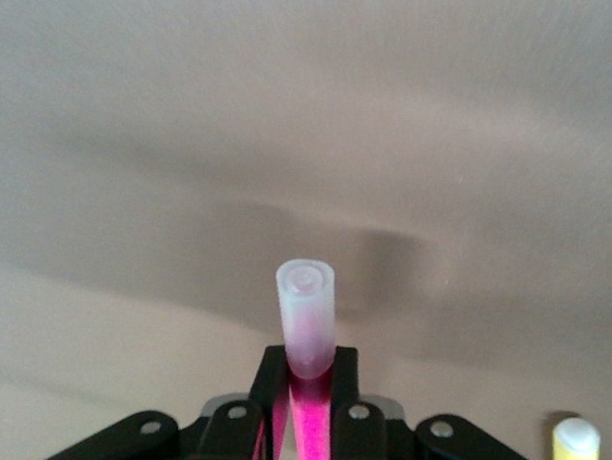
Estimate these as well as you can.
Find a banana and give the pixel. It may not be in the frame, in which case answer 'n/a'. n/a
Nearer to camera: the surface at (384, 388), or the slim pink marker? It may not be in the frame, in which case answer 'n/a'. The slim pink marker
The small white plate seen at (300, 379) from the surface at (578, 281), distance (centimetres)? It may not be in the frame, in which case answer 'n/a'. n/a
